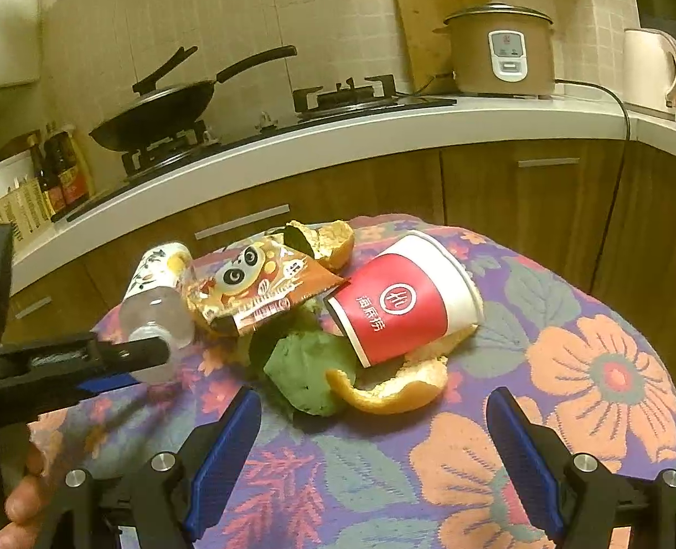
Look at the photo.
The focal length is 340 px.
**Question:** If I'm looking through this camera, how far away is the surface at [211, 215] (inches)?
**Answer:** 18.0 in

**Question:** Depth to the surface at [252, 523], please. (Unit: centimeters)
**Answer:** 13.6 cm

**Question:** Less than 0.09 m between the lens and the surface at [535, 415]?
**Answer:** No

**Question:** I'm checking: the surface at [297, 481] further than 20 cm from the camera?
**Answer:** No

